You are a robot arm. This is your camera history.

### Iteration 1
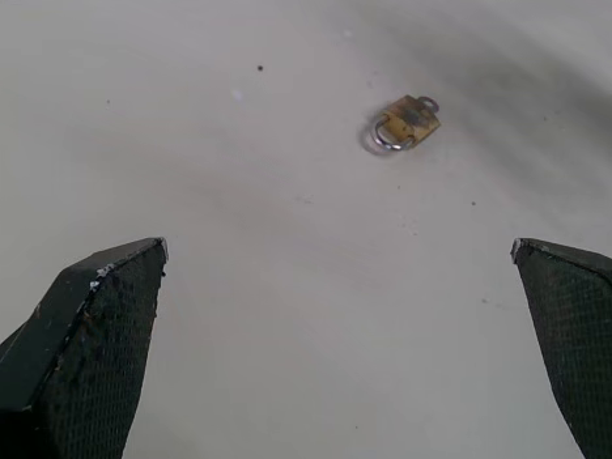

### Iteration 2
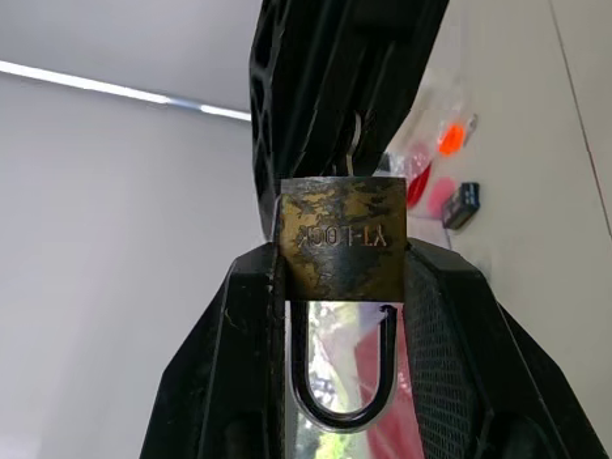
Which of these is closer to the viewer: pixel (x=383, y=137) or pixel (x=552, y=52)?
pixel (x=383, y=137)

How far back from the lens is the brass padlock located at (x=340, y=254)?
around 9.8 centimetres

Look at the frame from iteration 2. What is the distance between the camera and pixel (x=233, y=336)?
around 6.8 centimetres

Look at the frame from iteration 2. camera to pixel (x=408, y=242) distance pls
around 9.8 centimetres

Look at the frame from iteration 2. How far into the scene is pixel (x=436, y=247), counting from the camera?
around 9.5 centimetres

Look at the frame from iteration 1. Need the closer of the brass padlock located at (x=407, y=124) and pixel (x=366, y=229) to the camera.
pixel (x=366, y=229)

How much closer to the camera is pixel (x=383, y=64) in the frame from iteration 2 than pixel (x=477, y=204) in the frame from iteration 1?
13.2 centimetres

